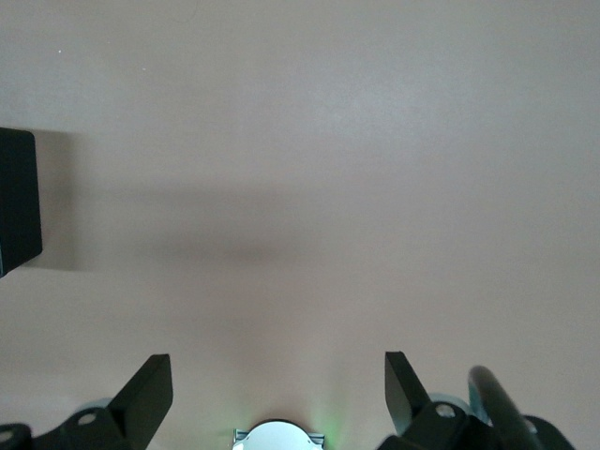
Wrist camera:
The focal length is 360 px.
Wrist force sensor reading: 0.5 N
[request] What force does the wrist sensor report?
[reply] 0.5 N
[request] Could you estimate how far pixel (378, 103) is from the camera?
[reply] 0.594 meters
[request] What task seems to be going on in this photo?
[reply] No clear task is visible; the open gripper is simply in front of a plain, pale surface.
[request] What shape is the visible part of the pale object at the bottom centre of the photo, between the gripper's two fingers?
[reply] A rounded dome
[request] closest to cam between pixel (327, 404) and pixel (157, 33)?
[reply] Pixel (157, 33)
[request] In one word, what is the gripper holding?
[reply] Nothing
